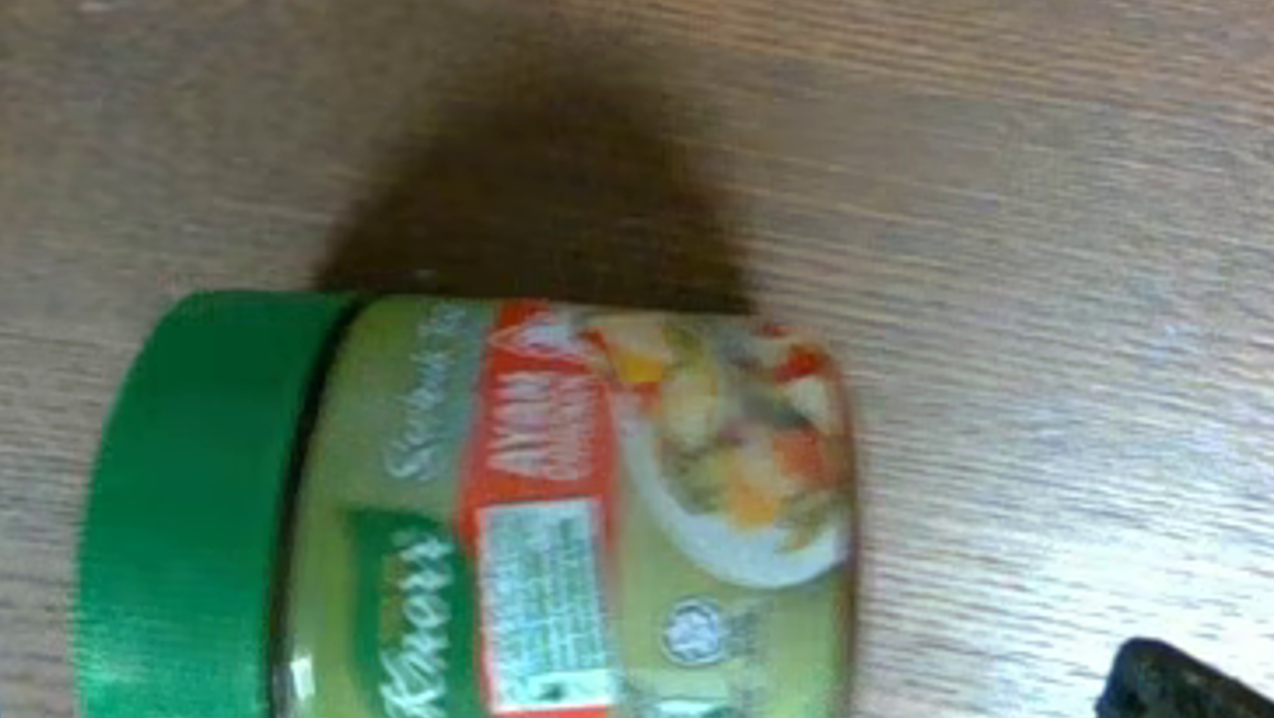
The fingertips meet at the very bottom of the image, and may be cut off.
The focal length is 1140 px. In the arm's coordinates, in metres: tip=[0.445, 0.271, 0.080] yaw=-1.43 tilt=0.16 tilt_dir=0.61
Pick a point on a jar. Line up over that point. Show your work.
Jar: pixel (467, 597)
Going straight down, the gripper lands at: (559, 527)
Offset right in the picture ≈ -0.010 m
Offset up in the picture ≈ -0.007 m
Picture right, in the arm's axes = (cos(yaw), sin(yaw)) = (cos(-1.43), sin(-1.43)) = (0.140, -0.990)
Picture up, in the arm's axes = (-sin(yaw), cos(yaw)) = (0.990, 0.140)
Move = offset right × picture right + offset up × picture up = -0.010 × (0.140, -0.990) + (-0.007) × (0.990, 0.140) = (-0.008, 0.009) m
Target = tip + move = (0.445, 0.271) + (-0.008, 0.009) = (0.437, 0.280) m
Distance to move = √((-0.008)² + 0.009²) = 0.012 m
Lined up before the move (within 0.02 m)? 0.012 < 0.02, so yes
